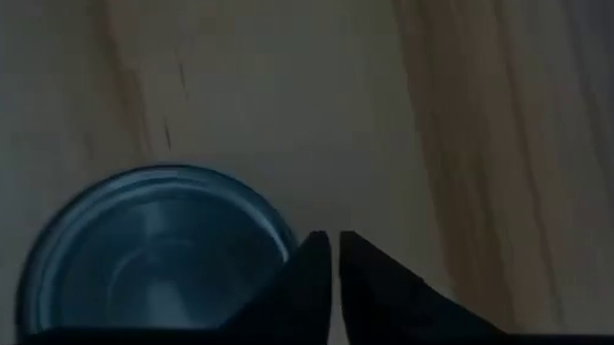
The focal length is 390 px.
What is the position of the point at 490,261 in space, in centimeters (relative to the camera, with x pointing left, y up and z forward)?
(-8.1, -3.9, 17.5)

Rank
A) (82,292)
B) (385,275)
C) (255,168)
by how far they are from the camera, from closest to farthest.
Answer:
(385,275) < (82,292) < (255,168)

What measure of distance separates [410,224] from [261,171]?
2.65 inches

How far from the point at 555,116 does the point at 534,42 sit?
35 millimetres

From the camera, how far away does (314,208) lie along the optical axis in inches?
6.28

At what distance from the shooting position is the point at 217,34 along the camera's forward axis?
0.154m

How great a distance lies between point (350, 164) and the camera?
0.163 m

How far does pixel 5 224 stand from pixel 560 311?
23.4 centimetres

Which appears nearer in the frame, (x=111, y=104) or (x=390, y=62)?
(x=111, y=104)

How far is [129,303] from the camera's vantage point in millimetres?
133

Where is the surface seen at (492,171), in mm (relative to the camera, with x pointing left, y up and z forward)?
(-82, 0, 176)

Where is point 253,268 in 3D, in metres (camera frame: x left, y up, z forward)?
(0.019, -0.034, 0.137)

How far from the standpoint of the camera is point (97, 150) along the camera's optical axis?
14.4 cm

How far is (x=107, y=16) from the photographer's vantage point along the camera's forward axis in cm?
14.6

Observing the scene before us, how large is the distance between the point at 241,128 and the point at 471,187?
0.102 m

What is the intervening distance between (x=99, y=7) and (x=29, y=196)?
0.074 m

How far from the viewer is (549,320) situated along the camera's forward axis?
0.180 m

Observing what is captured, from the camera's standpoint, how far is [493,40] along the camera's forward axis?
178 millimetres

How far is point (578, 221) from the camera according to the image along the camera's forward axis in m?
0.185

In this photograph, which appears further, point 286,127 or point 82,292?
point 286,127

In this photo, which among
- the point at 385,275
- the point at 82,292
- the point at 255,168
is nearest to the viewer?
the point at 385,275

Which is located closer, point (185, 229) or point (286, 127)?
point (185, 229)

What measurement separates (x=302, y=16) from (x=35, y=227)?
0.426 ft
